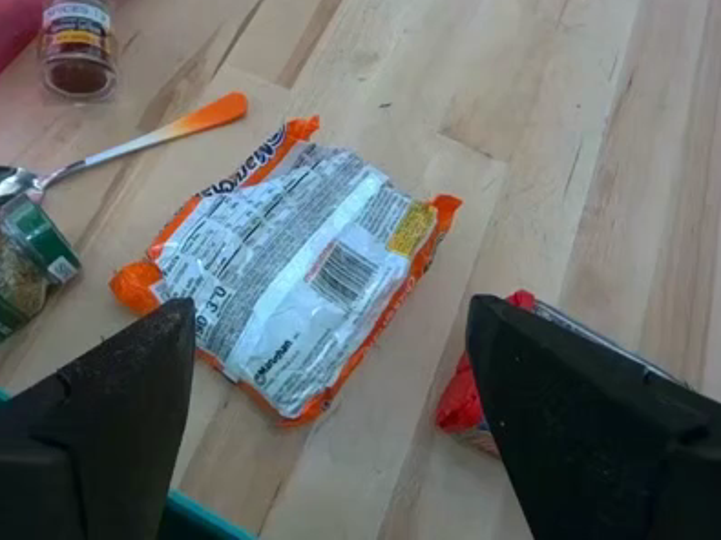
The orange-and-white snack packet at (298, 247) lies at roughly 26.5 centimetres from the camera.
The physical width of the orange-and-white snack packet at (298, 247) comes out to 10.2 centimetres.
